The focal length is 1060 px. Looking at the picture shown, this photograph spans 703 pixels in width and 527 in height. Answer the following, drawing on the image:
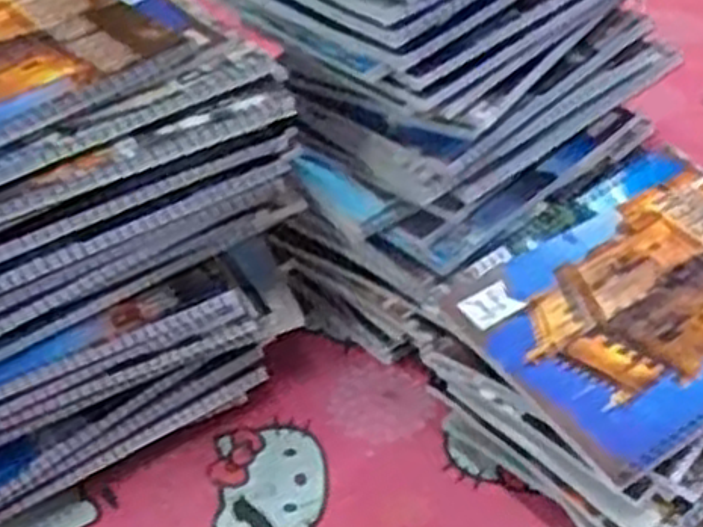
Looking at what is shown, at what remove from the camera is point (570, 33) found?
2.024ft

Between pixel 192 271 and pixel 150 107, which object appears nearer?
pixel 150 107

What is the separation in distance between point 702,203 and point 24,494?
422 mm

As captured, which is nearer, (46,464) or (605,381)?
(605,381)

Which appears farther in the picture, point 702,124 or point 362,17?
point 702,124

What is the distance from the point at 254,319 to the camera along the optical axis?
62.3 cm

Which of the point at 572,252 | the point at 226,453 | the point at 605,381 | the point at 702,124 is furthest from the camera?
the point at 702,124

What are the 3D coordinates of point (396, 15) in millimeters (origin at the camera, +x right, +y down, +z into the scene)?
(23, -123, 528)

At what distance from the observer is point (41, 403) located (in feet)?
1.87

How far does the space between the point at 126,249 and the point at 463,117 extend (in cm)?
19.2

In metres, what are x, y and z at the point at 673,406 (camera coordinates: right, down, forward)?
(0.158, 0.070, 0.504)

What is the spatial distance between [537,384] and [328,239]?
16.8 centimetres

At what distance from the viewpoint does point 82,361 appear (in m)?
0.57

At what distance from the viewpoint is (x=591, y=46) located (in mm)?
637

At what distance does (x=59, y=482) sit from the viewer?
2.012 ft

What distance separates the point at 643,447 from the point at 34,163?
321mm

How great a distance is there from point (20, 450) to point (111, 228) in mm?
138

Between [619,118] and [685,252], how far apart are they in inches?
5.54

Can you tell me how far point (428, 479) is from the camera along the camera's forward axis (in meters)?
0.62

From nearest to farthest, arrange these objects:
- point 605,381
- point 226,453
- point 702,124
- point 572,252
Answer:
1. point 605,381
2. point 572,252
3. point 226,453
4. point 702,124

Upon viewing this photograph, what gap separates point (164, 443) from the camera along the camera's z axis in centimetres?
64.8

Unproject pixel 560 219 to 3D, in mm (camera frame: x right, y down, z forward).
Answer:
(123, -26, 616)

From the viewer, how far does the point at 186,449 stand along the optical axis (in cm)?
65.4
